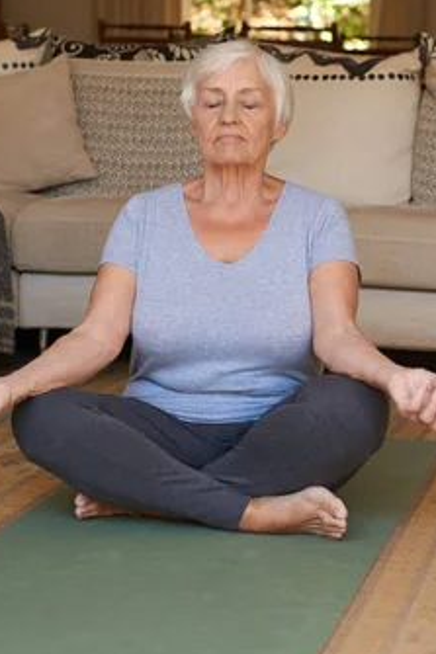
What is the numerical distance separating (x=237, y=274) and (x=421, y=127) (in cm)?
206

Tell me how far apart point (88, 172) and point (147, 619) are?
2.68 meters

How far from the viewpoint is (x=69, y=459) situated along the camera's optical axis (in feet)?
8.26

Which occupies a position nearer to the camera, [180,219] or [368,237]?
[180,219]

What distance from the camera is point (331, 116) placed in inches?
181

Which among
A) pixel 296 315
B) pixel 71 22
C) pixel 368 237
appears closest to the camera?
pixel 296 315

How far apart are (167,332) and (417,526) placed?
54cm

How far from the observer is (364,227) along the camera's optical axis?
4.07 meters

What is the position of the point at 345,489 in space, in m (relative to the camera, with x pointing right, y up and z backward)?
(0.23, -0.30, -2.91)

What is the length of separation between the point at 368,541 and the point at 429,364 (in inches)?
82.0

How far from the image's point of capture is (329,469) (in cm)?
254

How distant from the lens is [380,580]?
2.36 meters

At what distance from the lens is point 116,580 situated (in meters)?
2.32

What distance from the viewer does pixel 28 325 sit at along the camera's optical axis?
14.0ft

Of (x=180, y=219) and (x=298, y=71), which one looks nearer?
(x=180, y=219)

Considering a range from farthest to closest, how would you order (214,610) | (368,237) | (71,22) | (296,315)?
1. (71,22)
2. (368,237)
3. (296,315)
4. (214,610)

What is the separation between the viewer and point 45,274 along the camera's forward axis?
13.9 feet

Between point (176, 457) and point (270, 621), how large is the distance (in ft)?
1.81

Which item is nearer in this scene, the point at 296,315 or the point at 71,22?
the point at 296,315

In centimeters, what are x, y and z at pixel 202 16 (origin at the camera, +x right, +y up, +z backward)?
(-10, 188, -955)

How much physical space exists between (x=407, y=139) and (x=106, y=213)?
0.95 meters

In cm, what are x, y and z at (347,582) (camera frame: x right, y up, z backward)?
(19, -37, -231)

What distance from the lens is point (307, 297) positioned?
265cm
